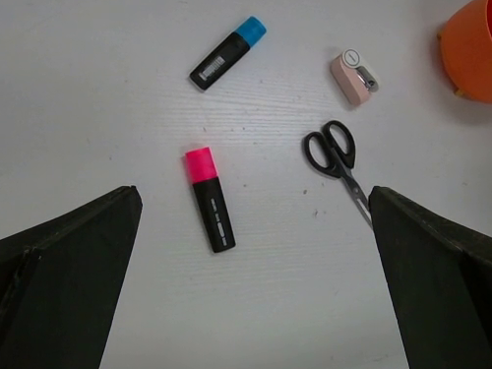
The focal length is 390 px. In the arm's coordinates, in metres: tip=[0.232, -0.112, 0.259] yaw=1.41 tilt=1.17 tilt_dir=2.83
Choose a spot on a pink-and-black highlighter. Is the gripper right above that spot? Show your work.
Pink-and-black highlighter: at (209, 200)
Going straight down, the gripper lands at: (178, 228)
Offset right in the image ≈ 0.026 m
Offset up in the image ≈ 0.028 m
Image right, in the arm's axes = (cos(yaw), sin(yaw)) = (cos(1.41), sin(1.41)) = (0.160, 0.987)
Image up, in the arm's axes = (-sin(yaw), cos(yaw)) = (-0.987, 0.160)
Move = offset right * image right + offset up * image up = 0.026 * (0.160, 0.987) + 0.028 * (-0.987, 0.160) = (-0.023, 0.030) m
Goal = tip + move = (0.232, -0.112) + (-0.023, 0.030) = (0.209, -0.082) m
Length of the move = sqrt((-0.023)^2 + 0.030^2) = 0.038 m
Lined up (within 0.02 m)? 0.038 >= 0.02, so no
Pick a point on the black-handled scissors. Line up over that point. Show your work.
Black-handled scissors: at (336, 154)
Going straight down, the gripper lands at: (178, 228)
Offset right in the image ≈ 0.173 m
Offset up in the image ≈ 0.086 m
Image right, in the arm's axes = (cos(yaw), sin(yaw)) = (cos(1.41), sin(1.41)) = (0.160, 0.987)
Image up, in the arm's axes = (-sin(yaw), cos(yaw)) = (-0.987, 0.160)
Move = offset right * image right + offset up * image up = 0.173 * (0.160, 0.987) + 0.086 * (-0.987, 0.160) = (-0.057, 0.185) m
Goal = tip + move = (0.232, -0.112) + (-0.057, 0.185) = (0.175, 0.073) m
Length of the move = sqrt((-0.057)^2 + 0.185^2) = 0.194 m
Lined up to begin with (within 0.02 m)? 0.194 >= 0.02, so no
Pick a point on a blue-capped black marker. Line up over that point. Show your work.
Blue-capped black marker: at (228, 54)
Going straight down, the gripper lands at: (178, 228)
Offset right in the image ≈ 0.041 m
Offset up in the image ≈ 0.185 m
Image right, in the arm's axes = (cos(yaw), sin(yaw)) = (cos(1.41), sin(1.41)) = (0.160, 0.987)
Image up, in the arm's axes = (-sin(yaw), cos(yaw)) = (-0.987, 0.160)
Move = offset right * image right + offset up * image up = 0.041 * (0.160, 0.987) + 0.185 * (-0.987, 0.160) = (-0.176, 0.070) m
Goal = tip + move = (0.232, -0.112) + (-0.176, 0.070) = (0.056, -0.042) m
Length of the move = sqrt((-0.176)^2 + 0.070^2) = 0.189 m
Lined up to begin with (within 0.02 m)? 0.189 >= 0.02, so no
